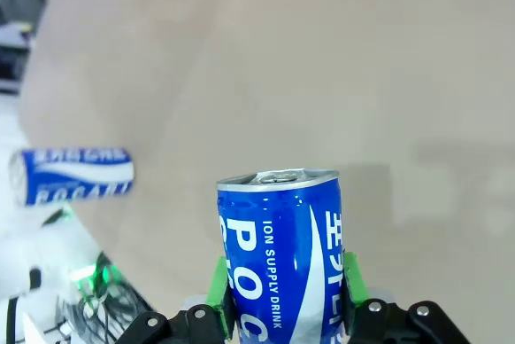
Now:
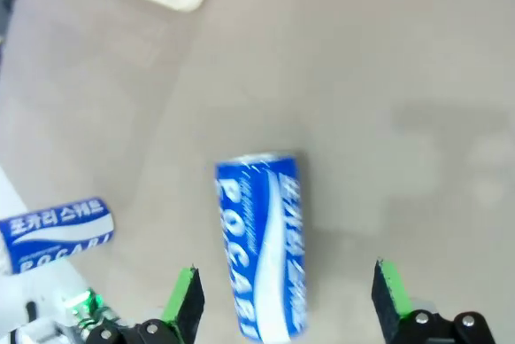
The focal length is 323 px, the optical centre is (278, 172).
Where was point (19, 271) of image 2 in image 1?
[33, 202]
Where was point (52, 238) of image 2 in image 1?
[72, 174]
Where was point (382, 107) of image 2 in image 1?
[393, 47]
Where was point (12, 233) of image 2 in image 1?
[35, 160]
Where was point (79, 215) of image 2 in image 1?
[101, 157]
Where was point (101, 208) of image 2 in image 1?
[123, 156]
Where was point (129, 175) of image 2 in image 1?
[154, 123]
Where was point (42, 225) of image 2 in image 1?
[64, 158]
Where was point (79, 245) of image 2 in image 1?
[97, 187]
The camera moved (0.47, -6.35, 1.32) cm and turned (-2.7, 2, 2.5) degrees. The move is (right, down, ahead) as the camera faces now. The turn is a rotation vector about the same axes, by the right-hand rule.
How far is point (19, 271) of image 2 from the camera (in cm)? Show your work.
Match in image 1: (33, 202)
Lens distortion: too large to triangulate
Estimated depth: about 21.2 cm
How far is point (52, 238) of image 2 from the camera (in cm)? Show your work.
Match in image 1: (72, 174)
Lens distortion: too large to triangulate
Estimated depth: about 24.5 cm
